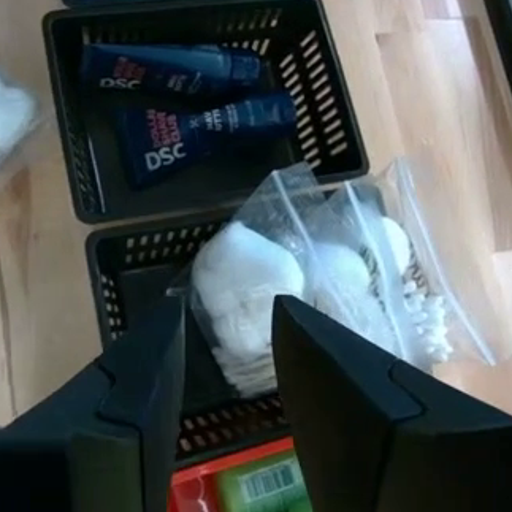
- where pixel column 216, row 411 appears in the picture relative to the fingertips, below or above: below
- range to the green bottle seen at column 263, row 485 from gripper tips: 18.0 cm
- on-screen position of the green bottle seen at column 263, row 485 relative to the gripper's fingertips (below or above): below
